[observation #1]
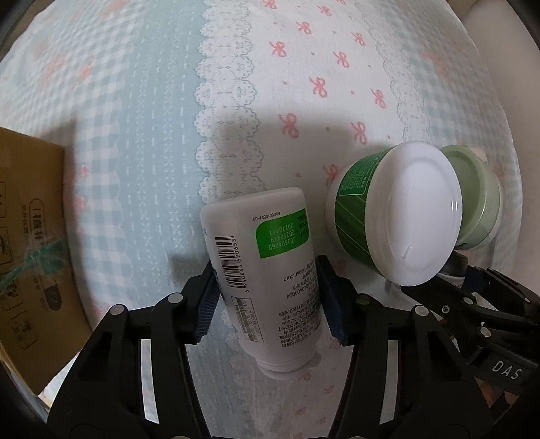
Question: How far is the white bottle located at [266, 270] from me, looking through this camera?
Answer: About 8.1 cm.

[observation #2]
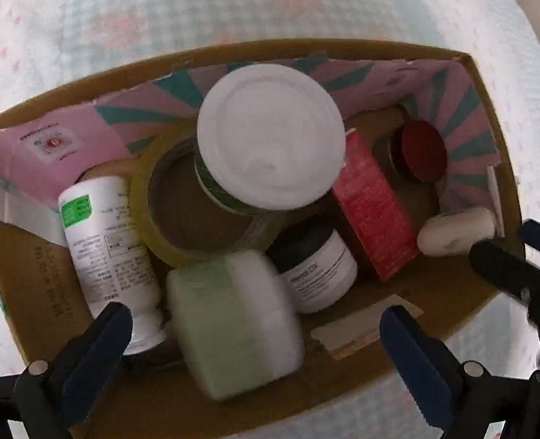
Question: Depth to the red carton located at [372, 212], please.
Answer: About 19.7 cm.

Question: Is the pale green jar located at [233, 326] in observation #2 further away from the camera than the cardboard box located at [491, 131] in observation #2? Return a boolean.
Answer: False

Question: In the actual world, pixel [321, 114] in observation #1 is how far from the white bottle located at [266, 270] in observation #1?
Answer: About 9.9 cm.

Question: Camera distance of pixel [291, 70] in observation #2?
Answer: About 12.4 cm.

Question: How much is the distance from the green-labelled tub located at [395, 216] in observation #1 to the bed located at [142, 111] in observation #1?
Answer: About 15.3 cm.

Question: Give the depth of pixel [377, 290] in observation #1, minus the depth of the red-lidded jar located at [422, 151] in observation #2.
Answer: -7.3 cm.

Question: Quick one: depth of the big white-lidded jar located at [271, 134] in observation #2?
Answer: About 12.3 cm.

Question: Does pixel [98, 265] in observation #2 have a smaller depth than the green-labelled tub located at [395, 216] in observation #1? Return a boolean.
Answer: False

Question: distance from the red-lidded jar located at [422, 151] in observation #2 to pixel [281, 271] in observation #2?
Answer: About 14.3 cm.

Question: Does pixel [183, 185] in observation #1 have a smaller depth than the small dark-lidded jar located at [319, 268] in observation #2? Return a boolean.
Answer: True

